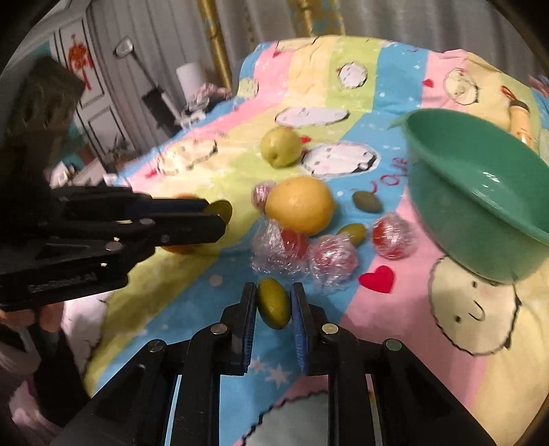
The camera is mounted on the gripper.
**Relative to the spot at pixel <154, 214>, how far back does the spot at pixel <406, 262> sit, in cm? Roughly is fine. Format: JSON**
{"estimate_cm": 4}

**What distance is the spot at pixel <439, 327> from the camera at, in cm? Roughly is fine. Format: JSON**
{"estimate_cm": 10}

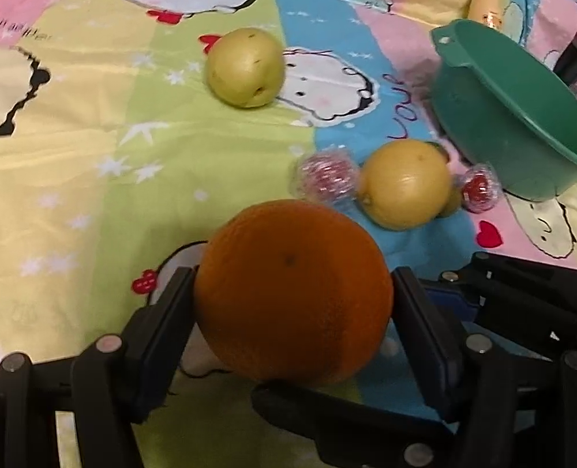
**Relative to the spot at pixel <330, 437>, how far back does the spot at pixel <10, 293> sit, in cm? Roughly is fine. Format: JSON**
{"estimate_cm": 4}

**What distance is the spot at pixel <243, 288> from the camera at, in cm? Roughly is fine. Format: JSON**
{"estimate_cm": 10}

